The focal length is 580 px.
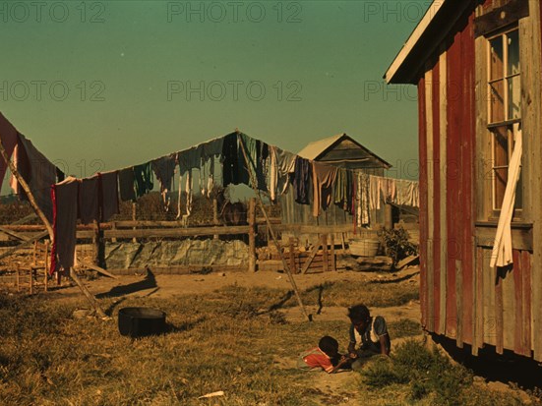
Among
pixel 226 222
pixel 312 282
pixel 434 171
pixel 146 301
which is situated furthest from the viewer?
pixel 226 222

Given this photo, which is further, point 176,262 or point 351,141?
point 351,141

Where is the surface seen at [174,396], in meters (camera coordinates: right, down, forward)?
(-1.14, 2.29, 6.81)

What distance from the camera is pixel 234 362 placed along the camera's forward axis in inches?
334

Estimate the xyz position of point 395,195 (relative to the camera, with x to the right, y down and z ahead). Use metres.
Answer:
(3.63, -0.23, 16.80)

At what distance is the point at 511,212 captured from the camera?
248 inches

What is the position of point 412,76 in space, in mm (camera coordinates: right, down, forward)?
(2151, -1927, 8786)

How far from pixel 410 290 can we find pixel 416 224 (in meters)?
6.23

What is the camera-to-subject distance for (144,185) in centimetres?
1296

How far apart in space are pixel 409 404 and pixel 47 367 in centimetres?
494

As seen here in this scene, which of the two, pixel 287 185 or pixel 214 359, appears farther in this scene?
pixel 287 185

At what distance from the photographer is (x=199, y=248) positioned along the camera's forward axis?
1958cm

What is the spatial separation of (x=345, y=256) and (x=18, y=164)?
11912 mm

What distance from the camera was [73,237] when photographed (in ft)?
36.0

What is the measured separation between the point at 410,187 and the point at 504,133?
10.4 meters

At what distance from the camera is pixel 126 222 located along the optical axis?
2070 cm

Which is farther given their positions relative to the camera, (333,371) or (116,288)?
(116,288)

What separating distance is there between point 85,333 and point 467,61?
25.1ft

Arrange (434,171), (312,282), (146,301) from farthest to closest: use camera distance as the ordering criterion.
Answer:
(312,282)
(146,301)
(434,171)

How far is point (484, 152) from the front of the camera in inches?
270

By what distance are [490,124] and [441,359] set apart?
10.8ft

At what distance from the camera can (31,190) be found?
11253 millimetres

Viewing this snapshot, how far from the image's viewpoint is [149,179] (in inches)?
509
